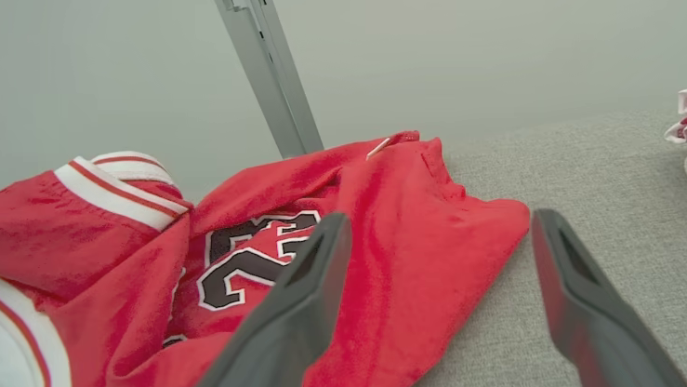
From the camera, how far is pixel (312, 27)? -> approx. 25.4 in
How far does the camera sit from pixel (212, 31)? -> approx. 26.5 in
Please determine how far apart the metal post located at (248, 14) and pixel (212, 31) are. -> approx. 2.3 in
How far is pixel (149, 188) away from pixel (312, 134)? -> approx. 18.5 in
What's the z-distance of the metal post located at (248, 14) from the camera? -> approx. 25.8 in
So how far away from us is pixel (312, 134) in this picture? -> approx. 29.1 in
